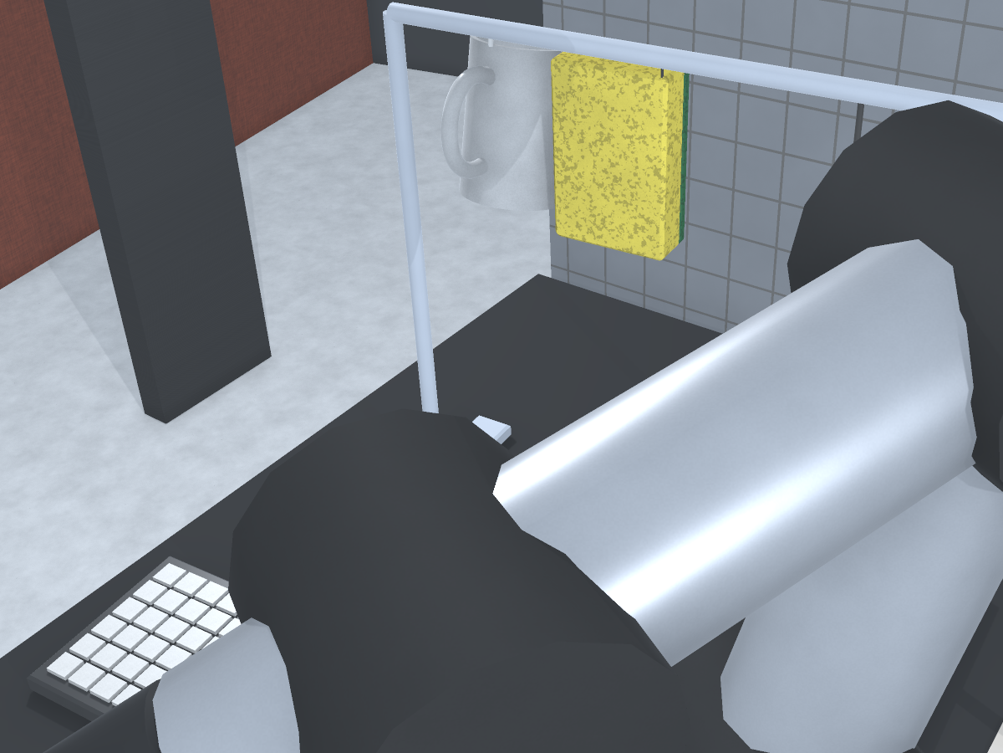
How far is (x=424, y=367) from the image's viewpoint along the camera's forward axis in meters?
0.921

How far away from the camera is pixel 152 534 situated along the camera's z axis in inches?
91.54

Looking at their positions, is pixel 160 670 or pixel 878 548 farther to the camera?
pixel 160 670

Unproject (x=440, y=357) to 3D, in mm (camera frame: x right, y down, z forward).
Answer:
(-53, -16, 1135)

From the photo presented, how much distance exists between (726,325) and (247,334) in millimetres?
1688

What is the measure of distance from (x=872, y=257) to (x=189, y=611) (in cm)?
59.2

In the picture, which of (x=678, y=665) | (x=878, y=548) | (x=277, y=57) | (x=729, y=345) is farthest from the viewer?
(x=277, y=57)

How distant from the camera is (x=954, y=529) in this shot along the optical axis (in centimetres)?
41.8

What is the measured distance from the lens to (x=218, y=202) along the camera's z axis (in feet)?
8.304

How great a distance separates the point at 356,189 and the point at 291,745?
10.485ft

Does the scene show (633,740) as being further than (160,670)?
No

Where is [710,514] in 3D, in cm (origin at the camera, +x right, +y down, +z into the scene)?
(5.6, 3.7, 35.1)

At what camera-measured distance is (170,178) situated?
2417mm

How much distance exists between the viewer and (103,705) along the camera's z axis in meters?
0.802

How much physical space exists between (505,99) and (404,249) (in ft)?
7.923

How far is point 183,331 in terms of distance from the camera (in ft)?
8.402

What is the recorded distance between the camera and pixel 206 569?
0.922m
